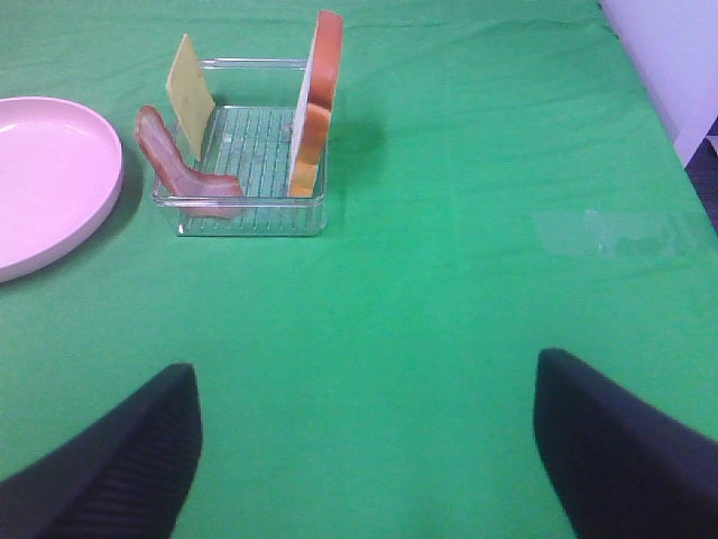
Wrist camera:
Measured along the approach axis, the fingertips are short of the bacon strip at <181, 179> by 35.6 centimeters.
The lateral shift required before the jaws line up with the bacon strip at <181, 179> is 13.9 centimeters left.
